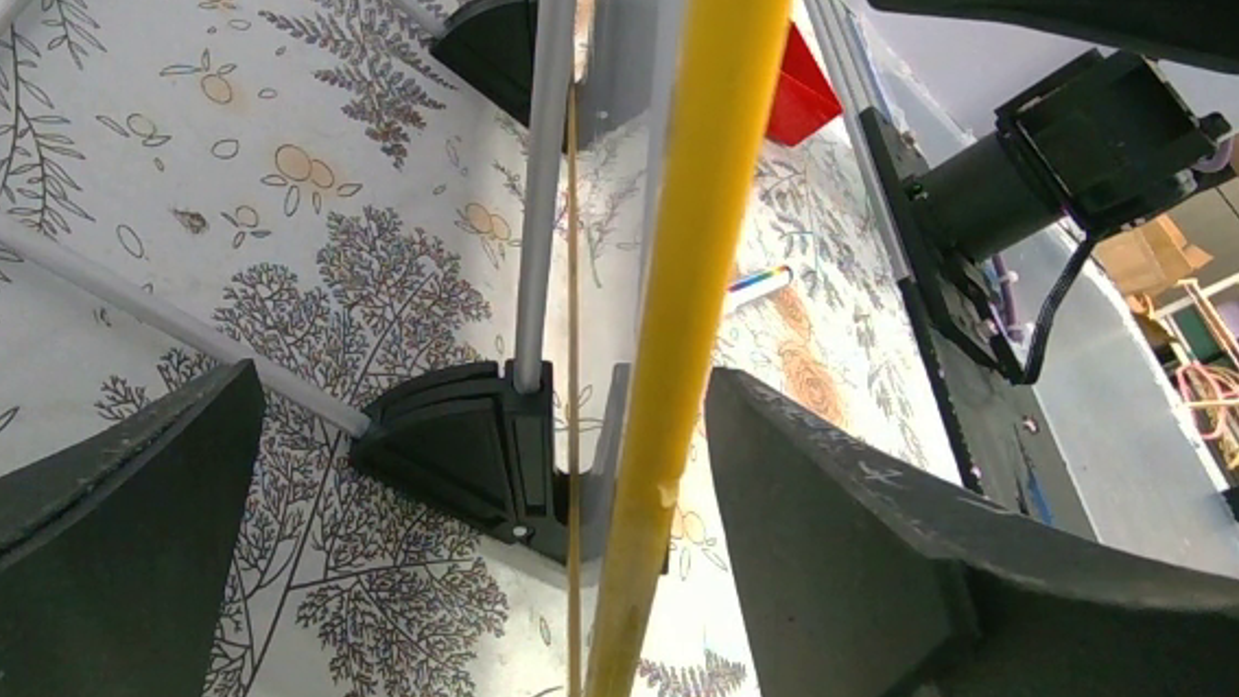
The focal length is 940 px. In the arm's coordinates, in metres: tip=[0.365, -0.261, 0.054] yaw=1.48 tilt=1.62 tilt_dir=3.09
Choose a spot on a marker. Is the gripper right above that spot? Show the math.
Marker: pixel (757, 285)
Spot straight below the gripper: (317, 506)
Error right in the image ≈ 0.166 m
Error up in the image ≈ 0.150 m
Image right, in the arm's axes = (cos(yaw), sin(yaw)) = (cos(1.48), sin(1.48)) = (0.091, 0.996)
Image up, in the arm's axes = (-sin(yaw), cos(yaw)) = (-0.996, 0.091)
Move = error right × image right + error up × image up = 0.166 × (0.091, 0.996) + 0.150 × (-0.996, 0.091) = (-0.134, 0.179) m
Target = tip + move = (0.365, -0.261) + (-0.134, 0.179) = (0.231, -0.082) m
Distance to move = √((-0.134)² + 0.179²) = 0.224 m
Lined up (within 0.02 m)? 0.224 ≥ 0.02, so no
